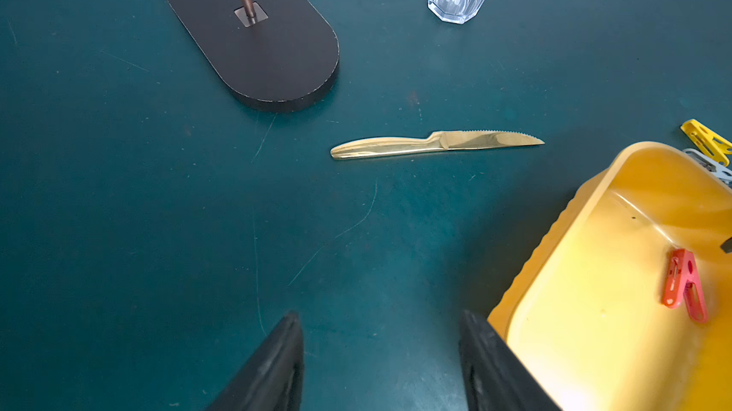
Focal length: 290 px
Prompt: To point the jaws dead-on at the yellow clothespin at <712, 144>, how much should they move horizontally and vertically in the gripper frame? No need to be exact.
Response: Go 36 centimeters to the right and 3 centimeters down.

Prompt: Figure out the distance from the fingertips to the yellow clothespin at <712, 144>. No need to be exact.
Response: It measures 42 centimeters.

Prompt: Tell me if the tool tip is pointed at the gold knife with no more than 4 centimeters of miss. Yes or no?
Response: No.

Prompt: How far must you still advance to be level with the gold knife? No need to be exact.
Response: Roughly 20 centimeters.

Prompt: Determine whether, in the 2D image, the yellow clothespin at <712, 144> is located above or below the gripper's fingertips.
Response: In the 2D image, the yellow clothespin at <712, 144> is above the gripper's fingertips.

